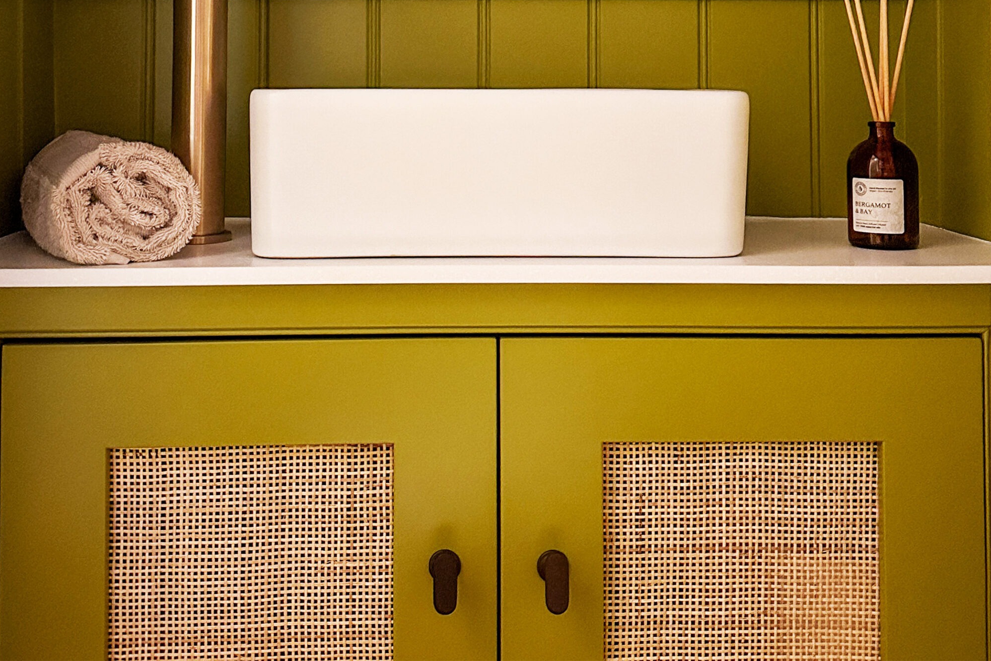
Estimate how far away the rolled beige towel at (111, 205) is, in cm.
93.3
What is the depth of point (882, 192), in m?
1.033
